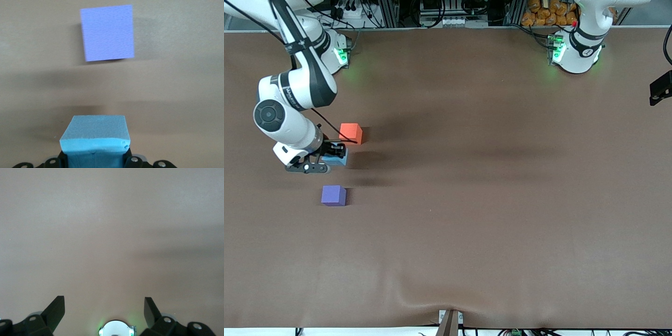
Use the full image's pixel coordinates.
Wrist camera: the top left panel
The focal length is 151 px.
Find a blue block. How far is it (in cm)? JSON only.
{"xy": [95, 134], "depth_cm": 12.9}
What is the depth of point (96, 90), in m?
0.25
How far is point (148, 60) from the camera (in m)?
0.24
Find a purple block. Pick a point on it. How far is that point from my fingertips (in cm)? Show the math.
Where the fingertips would meet: at (97, 148), depth: about 16.4 cm
Purple block: at (107, 33), depth: about 17.3 cm
Ahead = object depth - fingertip depth = 17.3 - 16.4 = 0.9 cm
Right of the fingertips: about 1.1 cm
Down from the fingertips: about -12.9 cm
Straight-line distance = sqrt(ahead^2 + right^2 + down^2) = sqrt(0.9^2 + 1.1^2 + (-12.9)^2) = 13.0 cm
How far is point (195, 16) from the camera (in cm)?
21.8
